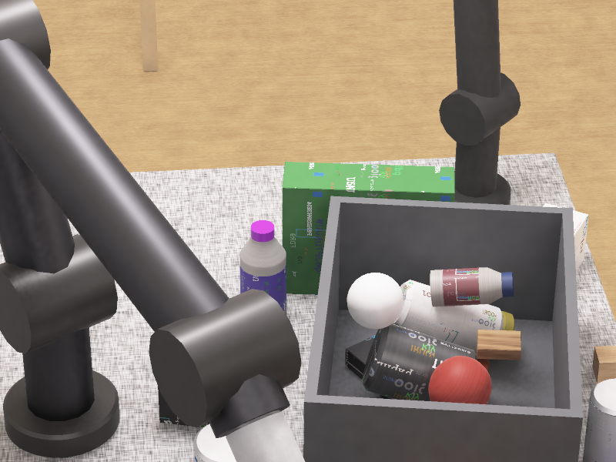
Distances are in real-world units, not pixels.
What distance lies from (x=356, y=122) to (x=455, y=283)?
207.4cm

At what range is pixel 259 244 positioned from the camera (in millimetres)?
2468

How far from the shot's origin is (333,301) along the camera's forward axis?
2398mm

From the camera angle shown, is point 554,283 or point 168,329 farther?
point 554,283

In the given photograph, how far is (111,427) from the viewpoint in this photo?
233.8cm

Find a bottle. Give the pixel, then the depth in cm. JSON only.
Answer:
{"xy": [264, 263], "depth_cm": 246.9}

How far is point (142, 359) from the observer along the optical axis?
8.108 ft

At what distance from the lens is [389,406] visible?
7.007ft

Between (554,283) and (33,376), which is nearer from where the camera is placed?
(33,376)

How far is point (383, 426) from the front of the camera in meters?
2.152

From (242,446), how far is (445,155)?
7.989 ft

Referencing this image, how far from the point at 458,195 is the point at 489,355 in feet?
1.380

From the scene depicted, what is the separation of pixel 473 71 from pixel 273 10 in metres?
2.289

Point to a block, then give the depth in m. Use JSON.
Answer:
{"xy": [499, 344], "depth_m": 2.335}

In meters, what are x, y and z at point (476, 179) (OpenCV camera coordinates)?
(0.229, -0.071, 2.691)

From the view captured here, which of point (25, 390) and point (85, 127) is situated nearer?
point (85, 127)

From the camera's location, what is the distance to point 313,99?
4.502 meters

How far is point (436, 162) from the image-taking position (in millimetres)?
2845

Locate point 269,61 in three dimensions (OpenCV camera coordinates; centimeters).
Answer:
(-9.1, -39.6, 464.1)
